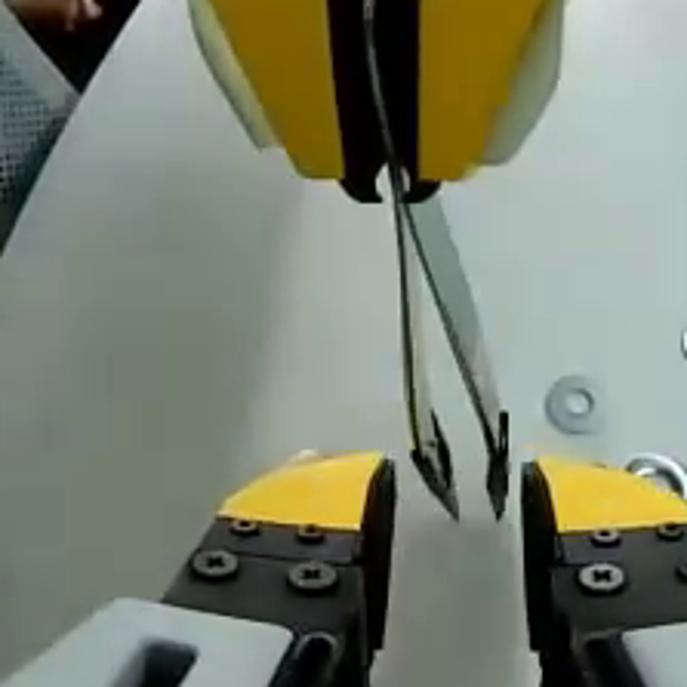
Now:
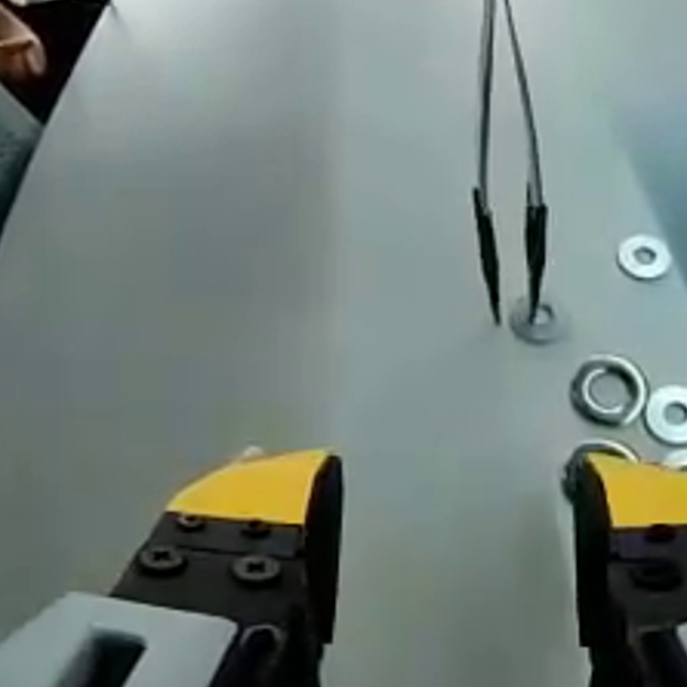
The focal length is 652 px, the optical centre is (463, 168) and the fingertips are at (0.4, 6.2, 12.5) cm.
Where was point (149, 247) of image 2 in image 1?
[173, 257]
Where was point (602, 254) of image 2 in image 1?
[667, 336]
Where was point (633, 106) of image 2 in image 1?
out of view
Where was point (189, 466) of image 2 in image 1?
[225, 475]
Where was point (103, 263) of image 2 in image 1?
[122, 267]
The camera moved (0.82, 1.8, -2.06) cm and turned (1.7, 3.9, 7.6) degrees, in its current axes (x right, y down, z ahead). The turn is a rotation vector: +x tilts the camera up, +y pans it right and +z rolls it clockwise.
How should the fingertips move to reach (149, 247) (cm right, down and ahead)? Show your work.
In image 1: (173, 257)
Lens distortion: noticeable, but triangulation still works here
Without the rotation = (173, 257) rotated by (-1.7, -3.9, -7.6) degrees = (133, 322)
Disparity in y = 322 - 247 = 75 px
Pixels from centre = 322 - 168 = 154 px
Depth = (focal length · move down - pixels from centre · move ahead) / disparity = (652 · 1.8 - 154 · (-2.06)) / 75 = (1173.6 - (-317.24)) / 75 = 1490.84 / 75 = 19.9 cm
Right of the camera ≈ -10.5 cm
Down from the camera ≈ 2.7 cm
Offset = (right, down, depth) - fingertips = (-10.5, 2.7, 19.9) - (0.4, 6.2, 12.5) = (-10.9, -3.5, 7.4) cm
If I closed now, would that point be between the fingertips? no
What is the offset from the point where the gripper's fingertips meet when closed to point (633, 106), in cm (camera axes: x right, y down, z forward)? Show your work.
In image 1: out of view, so can't triangulate
Depth by eye ≈ 23.5 cm
Right of the camera ≈ 6.3 cm
Down from the camera ≈ -2.3 cm
Offset = (right, down, depth) - fingertips = (6.3, -2.3, 23.5) - (0.4, 6.2, 12.5) = (5.9, -8.5, 11.0) cm
If I closed now, would that point be between the fingertips? no
